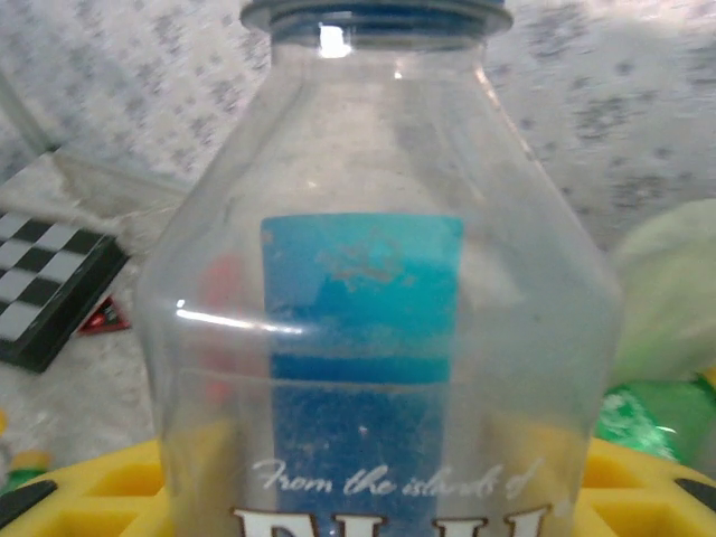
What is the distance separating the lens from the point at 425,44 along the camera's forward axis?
0.198ft

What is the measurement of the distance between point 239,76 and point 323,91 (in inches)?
19.51

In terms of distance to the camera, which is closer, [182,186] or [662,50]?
[662,50]

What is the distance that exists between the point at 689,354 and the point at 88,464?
1.143 ft

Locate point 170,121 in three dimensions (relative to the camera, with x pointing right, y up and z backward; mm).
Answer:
(-263, 206, -604)

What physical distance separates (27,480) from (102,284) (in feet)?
0.783

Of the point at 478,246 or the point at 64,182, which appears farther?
the point at 64,182

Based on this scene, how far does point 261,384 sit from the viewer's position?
5.1 centimetres

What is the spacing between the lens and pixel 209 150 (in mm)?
618

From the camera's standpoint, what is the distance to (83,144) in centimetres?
74.2

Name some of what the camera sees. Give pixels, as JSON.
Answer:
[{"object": "clear bottle", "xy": [380, 337]}]

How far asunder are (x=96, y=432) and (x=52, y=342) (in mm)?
125

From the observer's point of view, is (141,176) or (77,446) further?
(141,176)

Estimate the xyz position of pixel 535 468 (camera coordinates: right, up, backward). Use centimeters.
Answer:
(2.2, -2.5, -5.5)

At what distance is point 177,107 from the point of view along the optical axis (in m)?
0.578

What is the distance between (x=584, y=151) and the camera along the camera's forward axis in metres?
0.403

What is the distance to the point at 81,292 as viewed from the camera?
0.524 metres

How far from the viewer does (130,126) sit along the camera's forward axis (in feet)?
2.135
